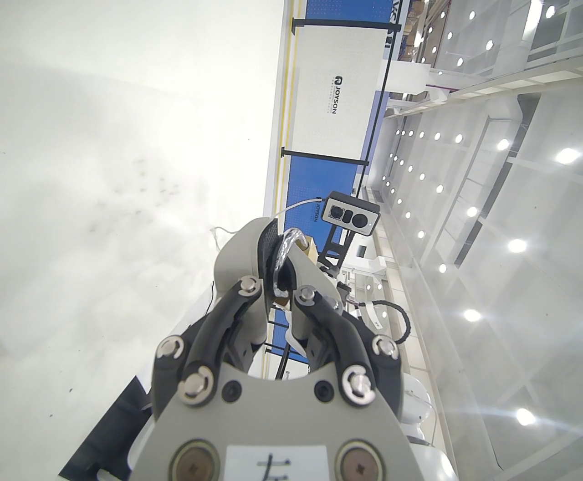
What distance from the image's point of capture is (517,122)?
362.6cm

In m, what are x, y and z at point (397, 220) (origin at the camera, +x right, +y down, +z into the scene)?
(3.606, -0.629, 6.867)

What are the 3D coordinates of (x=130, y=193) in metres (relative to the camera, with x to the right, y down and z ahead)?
(-0.162, -0.050, 0.224)

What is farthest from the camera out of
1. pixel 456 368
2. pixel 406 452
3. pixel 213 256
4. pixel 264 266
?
pixel 456 368

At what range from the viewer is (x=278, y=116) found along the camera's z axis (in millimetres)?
2673

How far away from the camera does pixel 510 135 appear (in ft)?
12.30

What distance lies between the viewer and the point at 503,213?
3.79 metres

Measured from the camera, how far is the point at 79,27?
13.7 cm

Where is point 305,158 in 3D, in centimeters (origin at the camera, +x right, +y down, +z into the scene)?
(28.8, -112.8, 298.2)

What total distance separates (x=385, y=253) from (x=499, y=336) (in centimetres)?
337.5

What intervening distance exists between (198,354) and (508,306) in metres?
5.21

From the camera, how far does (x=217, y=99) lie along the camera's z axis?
326 millimetres

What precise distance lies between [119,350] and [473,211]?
5.97 m

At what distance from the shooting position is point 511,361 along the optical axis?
3.19 m

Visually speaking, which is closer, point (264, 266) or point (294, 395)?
point (294, 395)

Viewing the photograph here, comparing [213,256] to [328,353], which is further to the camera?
[213,256]

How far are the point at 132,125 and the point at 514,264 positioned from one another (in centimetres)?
524.3

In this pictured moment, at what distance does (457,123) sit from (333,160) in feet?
14.57

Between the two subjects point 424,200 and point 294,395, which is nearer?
point 294,395

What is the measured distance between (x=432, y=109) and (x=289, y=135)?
5315 millimetres

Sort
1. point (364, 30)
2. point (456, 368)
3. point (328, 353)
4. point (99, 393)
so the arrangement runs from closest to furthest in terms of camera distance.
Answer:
point (328, 353) < point (99, 393) < point (364, 30) < point (456, 368)

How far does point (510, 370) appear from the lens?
3166 millimetres

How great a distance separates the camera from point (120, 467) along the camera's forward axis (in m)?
0.56
